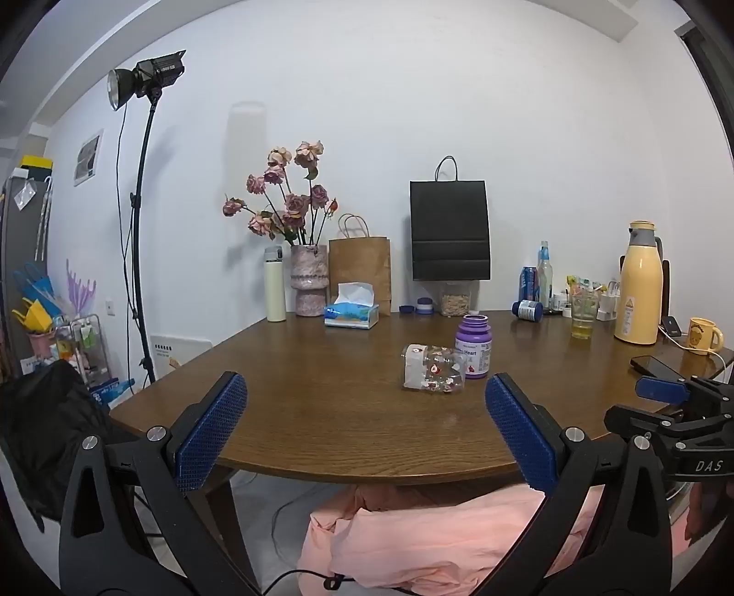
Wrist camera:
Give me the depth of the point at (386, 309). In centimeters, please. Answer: The point at (386, 309) sits about 93.2 cm away.
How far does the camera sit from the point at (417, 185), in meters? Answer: Maybe 0.845 m.
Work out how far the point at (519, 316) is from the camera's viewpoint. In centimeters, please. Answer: It's 80.0 cm away.
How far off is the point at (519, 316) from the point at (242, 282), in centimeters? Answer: They're about 101.2 cm apart.
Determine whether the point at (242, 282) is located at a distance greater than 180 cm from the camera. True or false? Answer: false
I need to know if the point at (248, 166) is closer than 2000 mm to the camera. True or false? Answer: true
